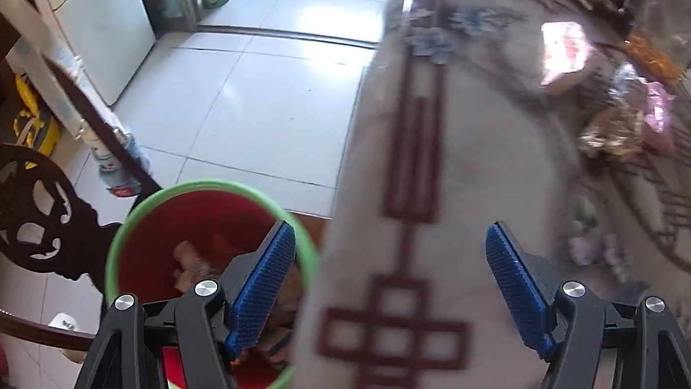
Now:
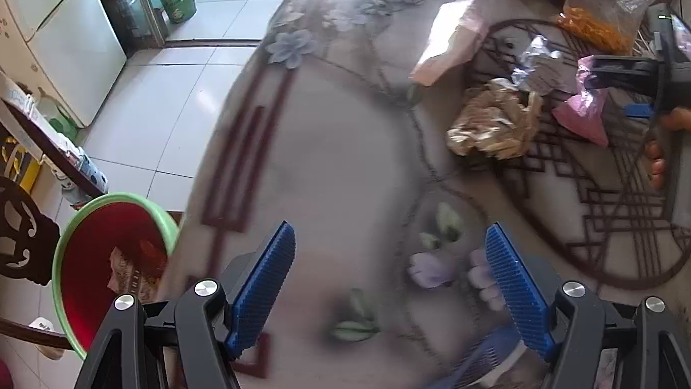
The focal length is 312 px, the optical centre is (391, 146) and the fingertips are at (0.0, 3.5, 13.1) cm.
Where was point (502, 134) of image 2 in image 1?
[629, 143]
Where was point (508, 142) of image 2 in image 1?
[634, 149]
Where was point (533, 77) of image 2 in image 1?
[628, 97]
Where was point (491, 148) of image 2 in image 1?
[620, 153]
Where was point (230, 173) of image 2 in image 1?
[408, 163]
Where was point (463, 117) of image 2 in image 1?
[594, 126]
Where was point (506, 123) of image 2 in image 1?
[631, 134]
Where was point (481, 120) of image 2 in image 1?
[612, 130]
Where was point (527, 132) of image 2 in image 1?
[638, 143]
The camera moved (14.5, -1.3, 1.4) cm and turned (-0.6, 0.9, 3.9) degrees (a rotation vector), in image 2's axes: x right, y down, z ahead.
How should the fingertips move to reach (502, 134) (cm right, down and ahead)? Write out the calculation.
In image 1: (629, 143)
Lens distortion: too large to triangulate
Depth by eye ≈ 23.7 cm
Right of the camera ≈ 8.9 cm
Down from the camera ≈ -0.9 cm
From the fingertips = (right, down, depth) - fingertips = (8.9, -0.9, 23.7) - (0.0, 3.5, 13.1) = (8.9, -4.4, 10.6) cm
Between the fingers? no
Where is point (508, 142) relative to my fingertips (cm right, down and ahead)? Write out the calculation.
In image 1: (634, 149)
Lens distortion: too large to triangulate
Depth by eye ≈ 23.8 cm
Right of the camera ≈ 9.5 cm
Down from the camera ≈ -0.4 cm
From the fingertips = (right, down, depth) - fingertips = (9.5, -0.4, 23.8) - (0.0, 3.5, 13.1) = (9.5, -3.9, 10.7) cm
Between the fingers? no
